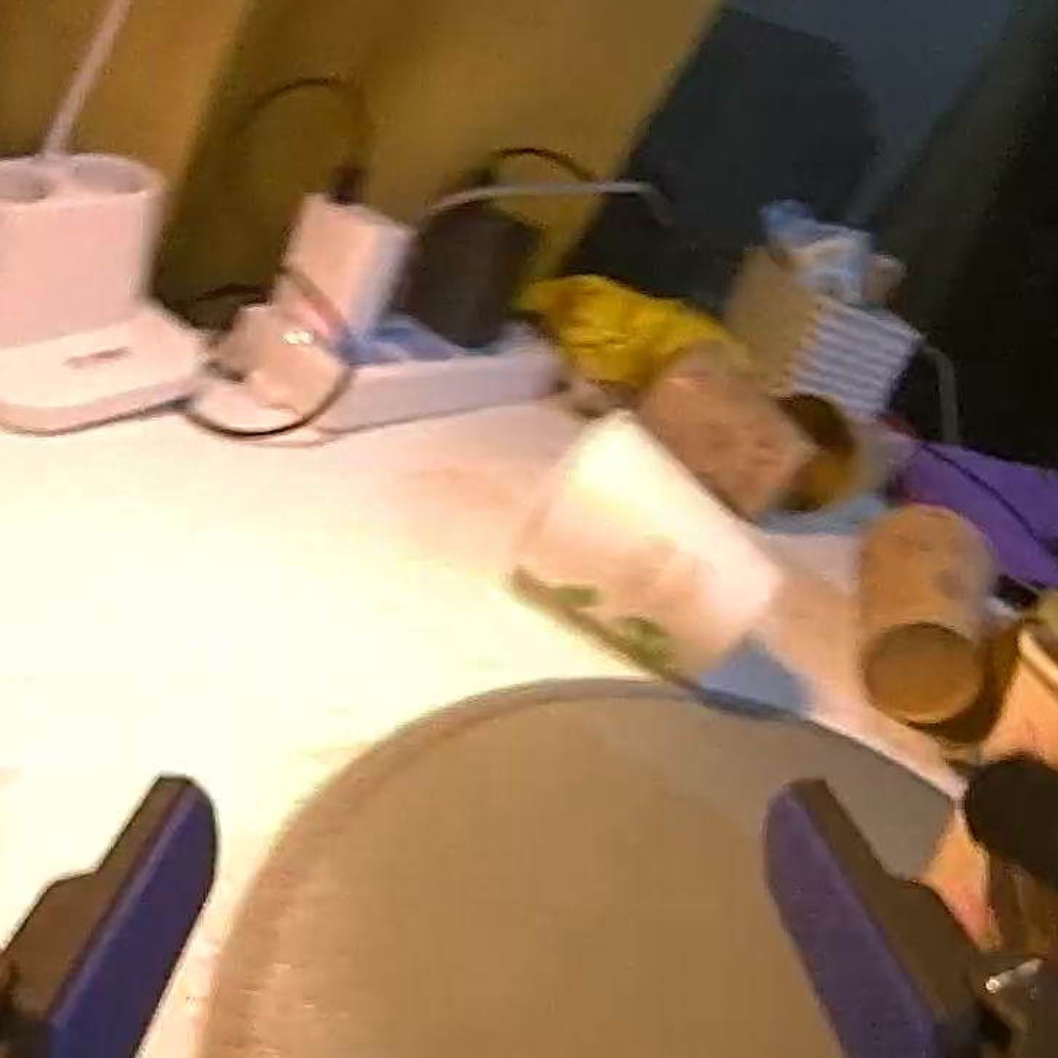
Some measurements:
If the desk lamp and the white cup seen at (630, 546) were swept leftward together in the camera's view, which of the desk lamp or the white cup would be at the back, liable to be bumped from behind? the white cup
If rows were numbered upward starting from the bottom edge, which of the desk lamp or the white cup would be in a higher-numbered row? the desk lamp
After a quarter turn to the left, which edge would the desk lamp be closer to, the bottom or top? bottom
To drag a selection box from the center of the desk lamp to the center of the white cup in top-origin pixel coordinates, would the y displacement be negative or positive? positive
